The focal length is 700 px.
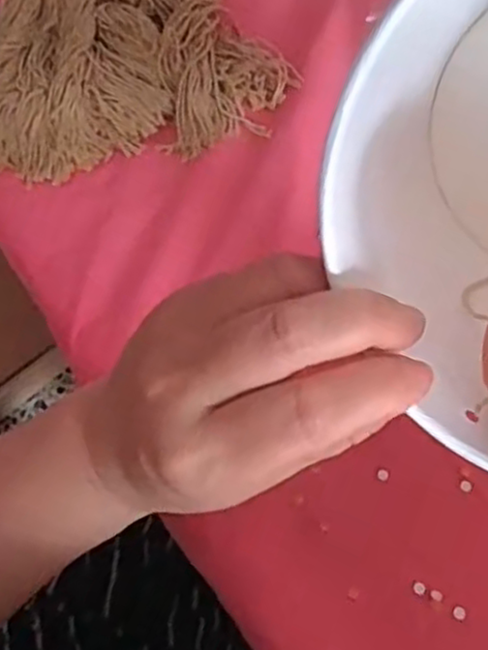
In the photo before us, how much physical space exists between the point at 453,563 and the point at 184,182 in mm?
258

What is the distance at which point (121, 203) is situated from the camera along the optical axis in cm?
42.6

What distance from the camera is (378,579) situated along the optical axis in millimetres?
319

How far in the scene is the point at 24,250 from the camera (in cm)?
40.7

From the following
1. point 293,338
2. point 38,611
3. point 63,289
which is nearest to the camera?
point 293,338

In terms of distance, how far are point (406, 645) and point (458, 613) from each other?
2.7 cm

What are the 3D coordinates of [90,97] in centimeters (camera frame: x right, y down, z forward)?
(-9.6, -14.3, 43.1)

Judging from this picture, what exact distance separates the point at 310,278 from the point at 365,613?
188 millimetres

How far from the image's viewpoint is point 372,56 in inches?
6.52

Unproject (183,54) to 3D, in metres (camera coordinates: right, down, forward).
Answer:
(-0.038, -0.172, 0.432)

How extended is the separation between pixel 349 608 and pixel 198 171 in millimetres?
258

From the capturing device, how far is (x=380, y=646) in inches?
12.14

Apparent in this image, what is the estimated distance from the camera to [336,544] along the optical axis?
32.8cm

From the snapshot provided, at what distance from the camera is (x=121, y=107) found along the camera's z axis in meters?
0.43

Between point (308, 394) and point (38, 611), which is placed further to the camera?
point (38, 611)

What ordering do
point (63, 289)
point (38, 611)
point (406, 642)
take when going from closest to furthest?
point (406, 642) < point (63, 289) < point (38, 611)

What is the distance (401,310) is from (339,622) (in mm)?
180

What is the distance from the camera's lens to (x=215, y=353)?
18.9 centimetres

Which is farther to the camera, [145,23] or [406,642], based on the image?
[145,23]

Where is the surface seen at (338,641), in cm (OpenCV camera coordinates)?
(4.2, 13.8, 31.2)

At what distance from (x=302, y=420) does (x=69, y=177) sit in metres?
0.30

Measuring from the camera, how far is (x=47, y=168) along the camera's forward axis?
42.9cm

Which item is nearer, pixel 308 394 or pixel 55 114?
pixel 308 394
